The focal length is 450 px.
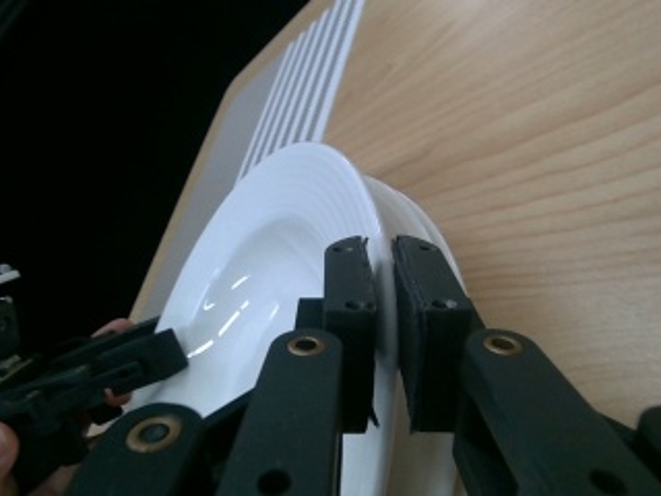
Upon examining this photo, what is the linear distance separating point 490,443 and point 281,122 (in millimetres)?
392

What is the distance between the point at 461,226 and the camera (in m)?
0.184

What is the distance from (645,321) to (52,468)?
10.40 inches

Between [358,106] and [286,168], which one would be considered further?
[358,106]

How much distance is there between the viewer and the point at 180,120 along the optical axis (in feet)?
4.112

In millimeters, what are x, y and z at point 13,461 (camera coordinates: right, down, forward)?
(-146, 99, 209)

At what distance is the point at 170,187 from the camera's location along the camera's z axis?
124.8 centimetres

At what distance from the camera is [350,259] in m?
0.095

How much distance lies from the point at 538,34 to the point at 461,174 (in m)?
0.072

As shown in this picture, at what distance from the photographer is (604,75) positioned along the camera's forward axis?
16.0 cm

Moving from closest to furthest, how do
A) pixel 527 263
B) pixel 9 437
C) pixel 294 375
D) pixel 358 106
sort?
pixel 294 375, pixel 527 263, pixel 9 437, pixel 358 106

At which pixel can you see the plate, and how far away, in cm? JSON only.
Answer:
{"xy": [257, 238], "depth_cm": 21.7}

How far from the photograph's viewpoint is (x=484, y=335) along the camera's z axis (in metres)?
0.074

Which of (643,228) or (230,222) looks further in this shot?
(230,222)

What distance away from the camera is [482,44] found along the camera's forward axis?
0.227 m

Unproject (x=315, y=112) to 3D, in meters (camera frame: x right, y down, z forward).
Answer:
(-0.013, -0.111, 0.369)

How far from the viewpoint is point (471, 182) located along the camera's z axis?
0.626ft

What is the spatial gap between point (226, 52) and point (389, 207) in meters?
1.321
